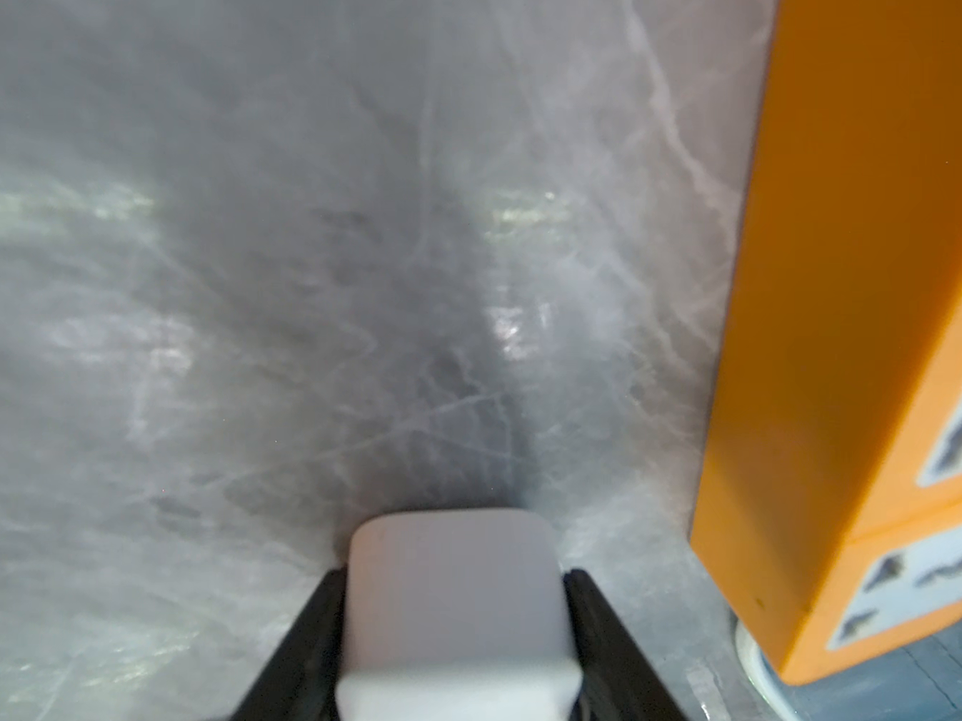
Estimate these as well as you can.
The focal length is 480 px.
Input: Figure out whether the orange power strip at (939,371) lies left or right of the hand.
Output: Right!
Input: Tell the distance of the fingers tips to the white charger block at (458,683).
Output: About 2.3 centimetres straight-line.
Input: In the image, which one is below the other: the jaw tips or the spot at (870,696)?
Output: The spot at (870,696) appears below the jaw tips in the image.
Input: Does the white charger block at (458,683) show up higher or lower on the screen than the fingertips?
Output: The white charger block at (458,683) is lower in the photo.
